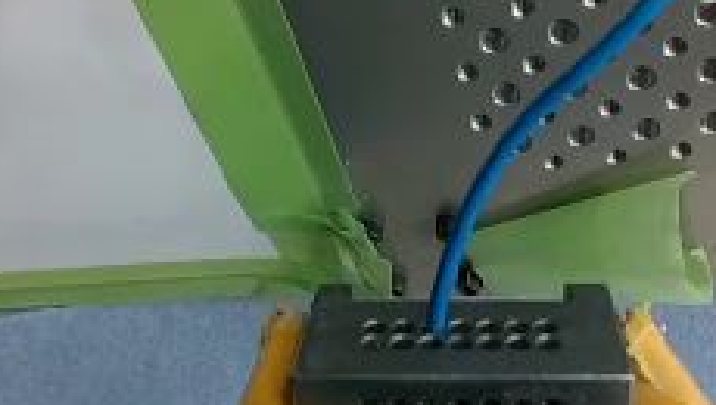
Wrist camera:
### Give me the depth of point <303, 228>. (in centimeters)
About 34.9 centimeters.

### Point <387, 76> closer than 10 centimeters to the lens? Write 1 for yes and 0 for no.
0

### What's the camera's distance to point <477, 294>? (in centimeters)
About 35.1 centimeters.

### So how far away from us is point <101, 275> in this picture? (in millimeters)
About 400 millimeters.

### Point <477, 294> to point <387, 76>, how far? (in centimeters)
About 10.4 centimeters.

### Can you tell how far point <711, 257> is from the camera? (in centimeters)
About 32.1 centimeters.

